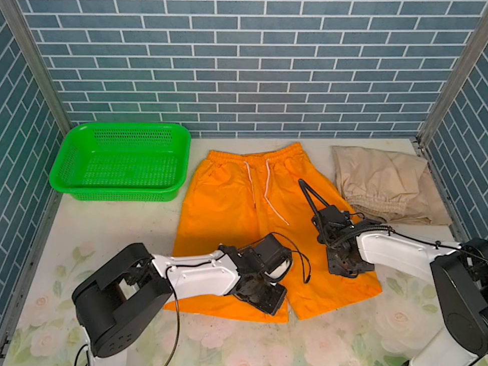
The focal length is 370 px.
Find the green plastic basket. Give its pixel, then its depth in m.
(102, 162), 1.182 m
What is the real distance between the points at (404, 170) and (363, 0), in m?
0.494
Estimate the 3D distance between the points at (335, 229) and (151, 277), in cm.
41.4
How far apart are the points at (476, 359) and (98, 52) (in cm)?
108.3
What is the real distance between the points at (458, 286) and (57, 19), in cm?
105.3
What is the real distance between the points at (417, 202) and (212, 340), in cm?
69.3
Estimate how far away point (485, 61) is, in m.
0.988
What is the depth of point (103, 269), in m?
0.508
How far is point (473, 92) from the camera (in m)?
1.035
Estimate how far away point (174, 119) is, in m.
1.222
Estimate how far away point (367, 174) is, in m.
1.097
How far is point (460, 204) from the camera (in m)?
1.089
